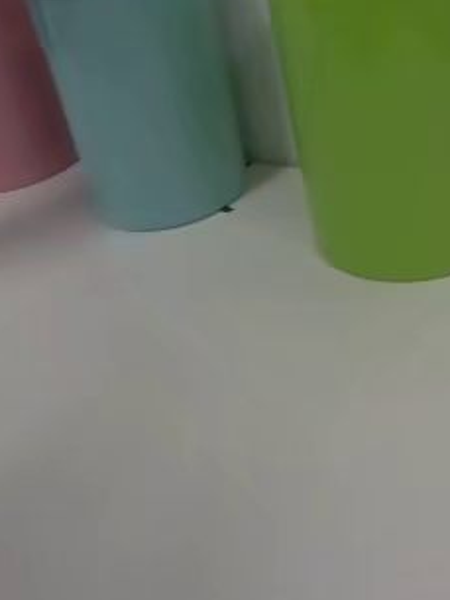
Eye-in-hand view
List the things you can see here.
A pink container, a light blue container, a green container, and a white surface.
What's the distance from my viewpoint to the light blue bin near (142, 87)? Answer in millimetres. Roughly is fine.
575 mm
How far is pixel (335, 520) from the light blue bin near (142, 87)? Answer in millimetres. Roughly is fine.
343 mm
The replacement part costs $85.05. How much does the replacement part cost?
$85.05
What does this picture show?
It shows the lower parts of a few colored, cup-like containers standing on a pale, smooth surface.
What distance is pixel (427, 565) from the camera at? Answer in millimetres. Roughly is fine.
366 mm
